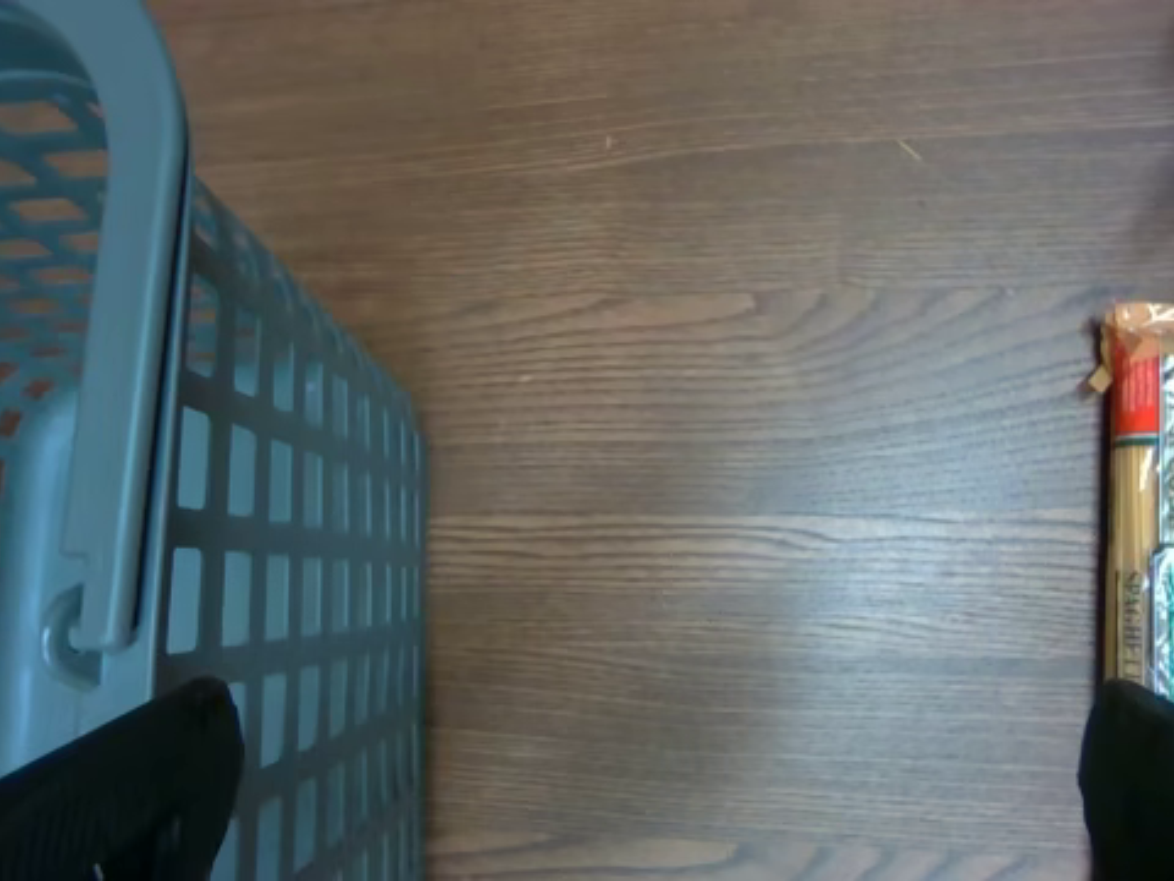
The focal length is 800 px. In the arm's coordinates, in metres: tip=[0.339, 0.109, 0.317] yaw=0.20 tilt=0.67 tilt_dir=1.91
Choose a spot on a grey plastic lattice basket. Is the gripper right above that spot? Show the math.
Grey plastic lattice basket: at (143, 444)
Spot straight below the gripper: (713, 634)
Offset right in the picture ~ -0.106 m
Offset up in the picture ~ 0.044 m
Picture right, in the arm's axes = (cos(yaw), sin(yaw)) = (cos(0.20), sin(0.20)) = (0.980, 0.199)
Picture up, in the arm's axes = (-sin(yaw), cos(yaw)) = (-0.199, 0.980)
Move = offset right * picture right + offset up * picture up = -0.106 * (0.980, 0.199) + 0.044 * (-0.199, 0.980) = (-0.113, 0.022) m
New position = tip + move = (0.339, 0.109) + (-0.113, 0.022) = (0.226, 0.131) m
Length of the move = sqrt((-0.113)**2 + 0.022**2) = 0.115 m
Lined up (within 0.02 m)? 0.115 >= 0.02, so no
